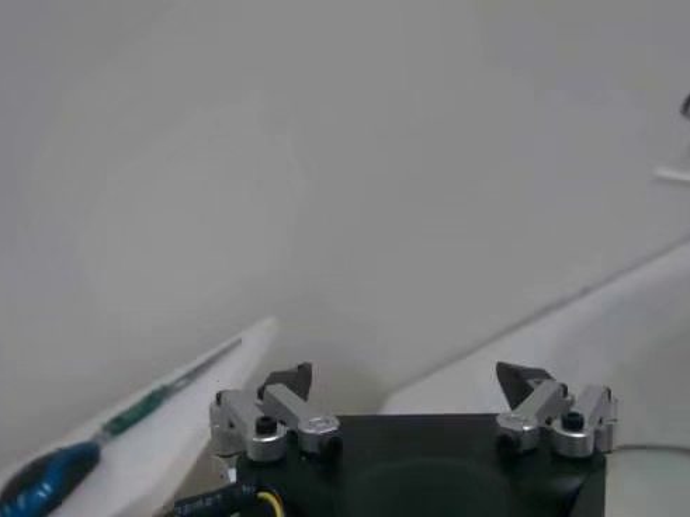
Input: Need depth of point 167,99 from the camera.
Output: 0.636 meters
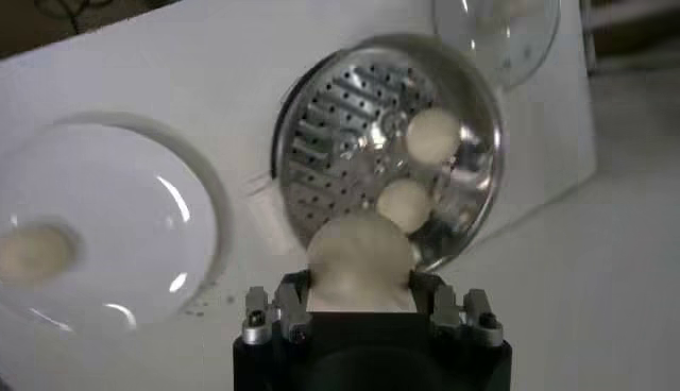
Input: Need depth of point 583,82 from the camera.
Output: 0.743 meters
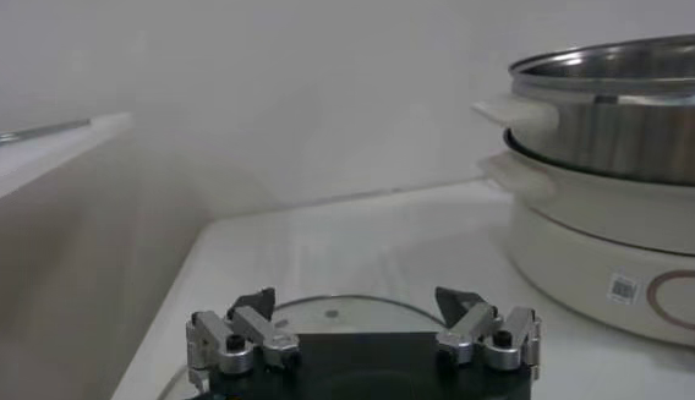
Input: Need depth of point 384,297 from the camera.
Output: 0.437 meters
